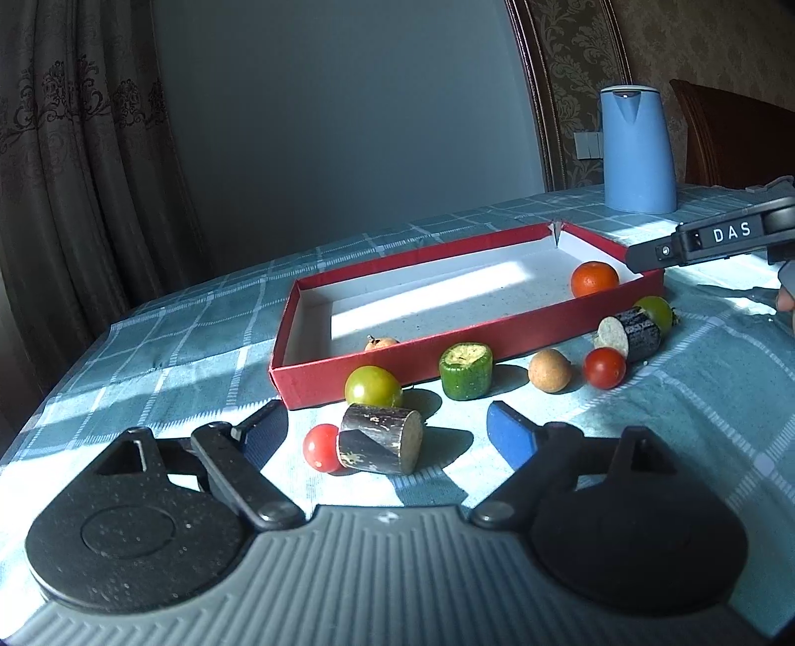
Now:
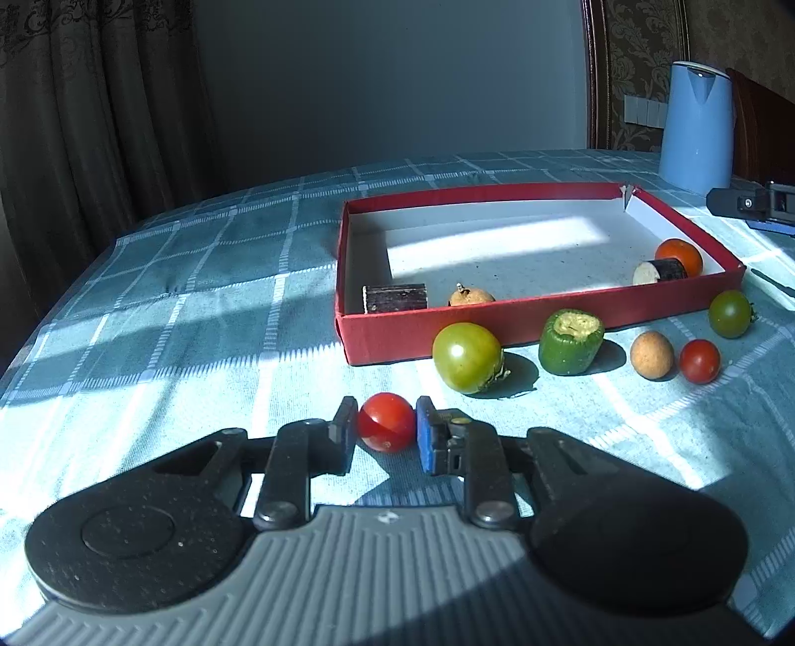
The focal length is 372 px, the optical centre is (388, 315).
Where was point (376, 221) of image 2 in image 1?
[324, 294]
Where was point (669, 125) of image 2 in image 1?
[606, 153]
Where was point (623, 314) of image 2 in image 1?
[526, 339]
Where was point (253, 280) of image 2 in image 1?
[223, 353]
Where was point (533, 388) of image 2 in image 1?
[435, 413]
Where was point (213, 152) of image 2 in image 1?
[196, 240]
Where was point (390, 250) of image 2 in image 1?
[334, 317]
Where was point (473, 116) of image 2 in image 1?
[434, 181]
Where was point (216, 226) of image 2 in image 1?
[196, 310]
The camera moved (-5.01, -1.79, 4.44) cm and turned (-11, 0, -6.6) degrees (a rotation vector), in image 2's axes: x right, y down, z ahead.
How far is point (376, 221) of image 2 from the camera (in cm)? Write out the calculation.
Match in image 1: (324, 294)
Lens distortion: small
With the camera's turn undone = (324, 294) rotated by (11, 0, 6.6) degrees = (329, 213)
Parallax in x = 329 - 376 = -47 px
Pixels from centre = 329 - 388 = -59 px
Depth = (focal length * move right - pixels from centre * move ahead) / parallax = (372 * (-5.01) - (-59) * 4.44) / (-47) = (-1863.72 - (-261.96)) / (-47) = -1601.76 / (-47) = 34.1 cm
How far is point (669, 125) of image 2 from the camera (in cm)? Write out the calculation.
Match in image 1: (606, 153)
Lens distortion: too large to triangulate
Depth by eye ≈ 43.8 cm
